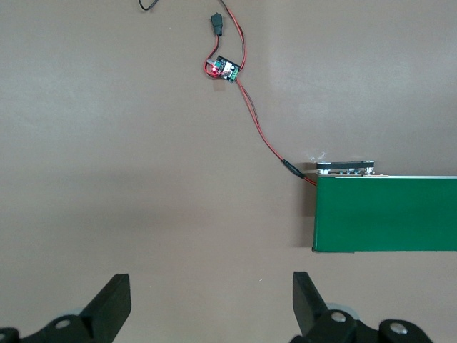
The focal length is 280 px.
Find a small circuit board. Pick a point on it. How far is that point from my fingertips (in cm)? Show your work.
Where the fingertips would meet: pixel (213, 279), depth ≈ 16.4 cm
Small circuit board: pixel (226, 69), depth ≈ 53.9 cm
Ahead = object depth - fingertip depth = 53.9 - 16.4 = 37.5 cm
Right of the fingertips ≈ 0.1 cm
Down from the fingertips ≈ -26.7 cm
Straight-line distance = sqrt(ahead^2 + right^2 + down^2) = sqrt(37.5^2 + 0.1^2 + (-26.7)^2) = 46.0 cm
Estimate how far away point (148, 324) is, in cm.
64.8
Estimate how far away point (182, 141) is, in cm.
57.4
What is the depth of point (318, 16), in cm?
53.2
